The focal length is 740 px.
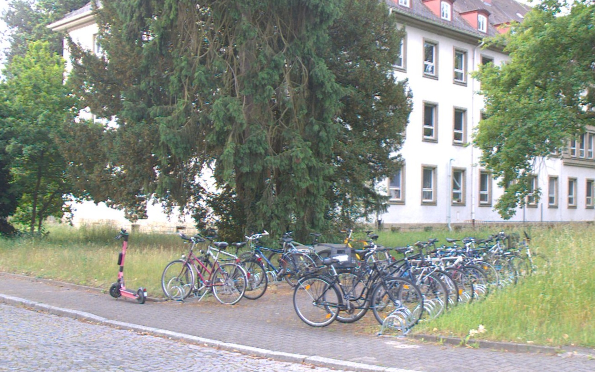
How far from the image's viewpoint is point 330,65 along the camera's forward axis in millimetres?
22402

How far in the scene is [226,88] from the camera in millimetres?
19388

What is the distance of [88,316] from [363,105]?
12.3 m

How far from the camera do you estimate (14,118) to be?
25.2m

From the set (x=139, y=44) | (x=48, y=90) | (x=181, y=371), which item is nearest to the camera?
(x=181, y=371)

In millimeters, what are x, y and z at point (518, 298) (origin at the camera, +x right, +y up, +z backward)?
(2937, -1423, -9657)

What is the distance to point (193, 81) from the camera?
63.1 ft

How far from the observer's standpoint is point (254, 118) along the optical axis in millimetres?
18744

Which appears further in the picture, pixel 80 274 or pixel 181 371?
pixel 80 274

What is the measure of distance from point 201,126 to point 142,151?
191 cm

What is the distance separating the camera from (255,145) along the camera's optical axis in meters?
18.5

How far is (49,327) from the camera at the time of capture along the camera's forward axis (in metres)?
10.6

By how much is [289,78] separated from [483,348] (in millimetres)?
12734

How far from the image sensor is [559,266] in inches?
383

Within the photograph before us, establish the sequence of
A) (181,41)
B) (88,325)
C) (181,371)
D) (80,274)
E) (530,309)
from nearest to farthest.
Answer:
(181,371)
(530,309)
(88,325)
(80,274)
(181,41)

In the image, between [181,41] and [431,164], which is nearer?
[181,41]

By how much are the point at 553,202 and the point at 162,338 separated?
47.6 metres

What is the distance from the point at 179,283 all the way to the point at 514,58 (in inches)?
830

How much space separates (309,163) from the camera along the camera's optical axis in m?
18.9

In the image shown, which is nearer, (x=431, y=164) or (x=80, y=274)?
(x=80, y=274)

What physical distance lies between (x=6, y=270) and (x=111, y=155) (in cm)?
378

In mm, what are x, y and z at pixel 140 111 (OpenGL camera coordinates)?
(-4028, 1815, -19306)

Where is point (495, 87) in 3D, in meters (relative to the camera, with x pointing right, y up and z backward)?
(8.24, 3.91, -30.46)
